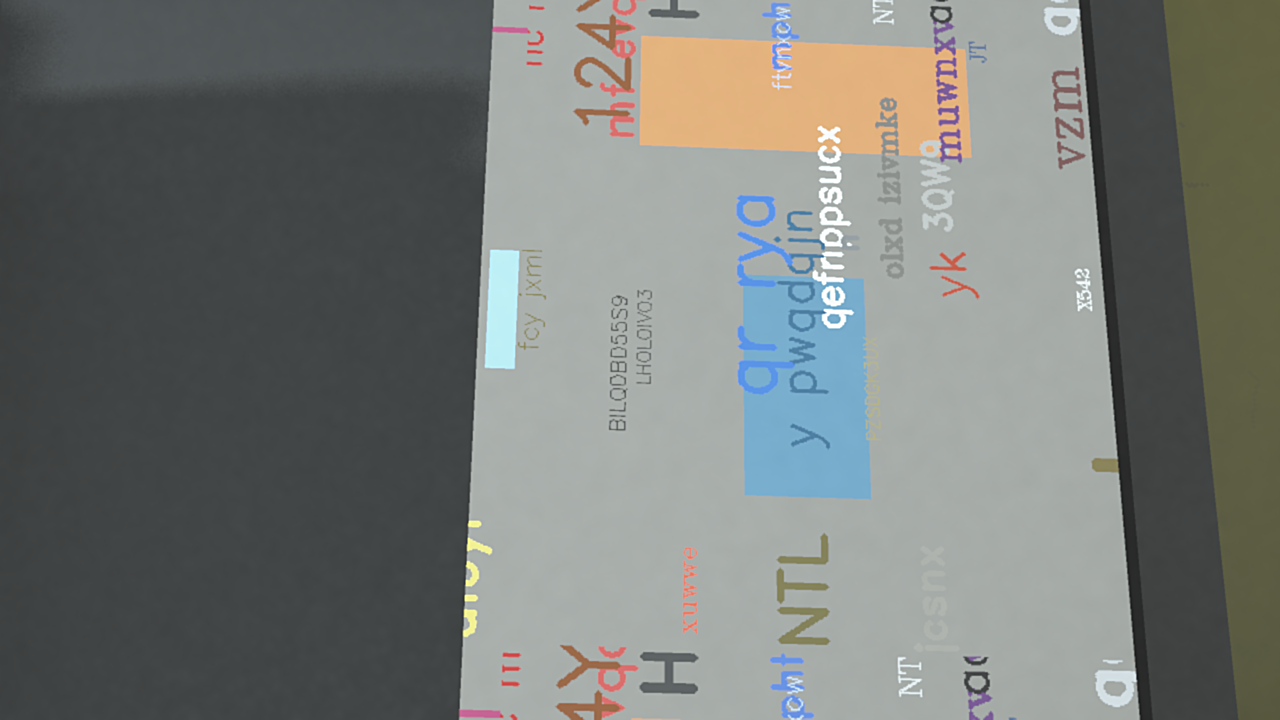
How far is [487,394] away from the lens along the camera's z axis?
0.635 ft

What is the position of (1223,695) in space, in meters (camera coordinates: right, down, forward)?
(0.083, 0.048, 0.291)

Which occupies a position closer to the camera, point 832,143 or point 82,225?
point 832,143

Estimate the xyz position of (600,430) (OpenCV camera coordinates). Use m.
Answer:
(-0.004, 0.007, 0.193)

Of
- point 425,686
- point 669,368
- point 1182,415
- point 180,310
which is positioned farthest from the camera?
point 180,310

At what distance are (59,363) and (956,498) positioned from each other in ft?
0.788

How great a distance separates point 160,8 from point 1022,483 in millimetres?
275

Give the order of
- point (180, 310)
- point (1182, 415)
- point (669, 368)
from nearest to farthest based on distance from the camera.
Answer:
point (669, 368), point (1182, 415), point (180, 310)

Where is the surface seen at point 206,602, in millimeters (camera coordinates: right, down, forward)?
(-78, 44, 369)

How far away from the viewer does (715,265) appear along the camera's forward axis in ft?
0.658

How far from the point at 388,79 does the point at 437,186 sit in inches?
1.05

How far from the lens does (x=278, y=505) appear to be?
0.376 metres

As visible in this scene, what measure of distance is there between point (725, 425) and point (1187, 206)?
23.9cm

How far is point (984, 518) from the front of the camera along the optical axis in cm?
19.2

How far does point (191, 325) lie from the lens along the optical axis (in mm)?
390

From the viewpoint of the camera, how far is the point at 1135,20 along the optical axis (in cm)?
33.6

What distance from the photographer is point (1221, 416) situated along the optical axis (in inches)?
15.32

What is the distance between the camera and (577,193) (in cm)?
20.3

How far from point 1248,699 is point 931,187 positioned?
197mm

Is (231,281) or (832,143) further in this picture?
(231,281)

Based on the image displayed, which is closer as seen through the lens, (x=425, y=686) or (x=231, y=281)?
(x=425, y=686)

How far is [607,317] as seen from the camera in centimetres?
19.8

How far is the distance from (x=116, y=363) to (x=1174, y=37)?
0.733ft
